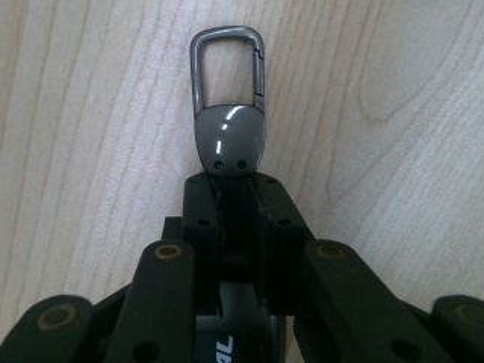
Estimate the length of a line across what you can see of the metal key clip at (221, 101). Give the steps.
True span ≈ 2.0 cm
Edges: (194, 102), (263, 100)
Span in the image = √((263 - 194)² + (102 - 100)²) = 69 px
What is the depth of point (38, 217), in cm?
11.7
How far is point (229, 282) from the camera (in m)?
0.091
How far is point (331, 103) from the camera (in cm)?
9.9
